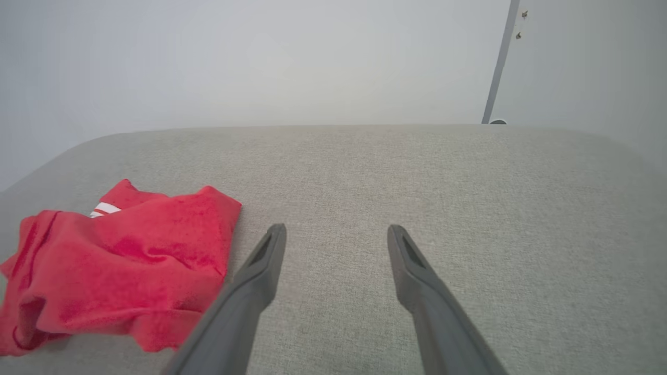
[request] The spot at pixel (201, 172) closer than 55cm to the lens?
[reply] Yes
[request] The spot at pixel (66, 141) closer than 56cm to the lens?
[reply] No
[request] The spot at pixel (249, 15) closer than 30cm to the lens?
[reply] No
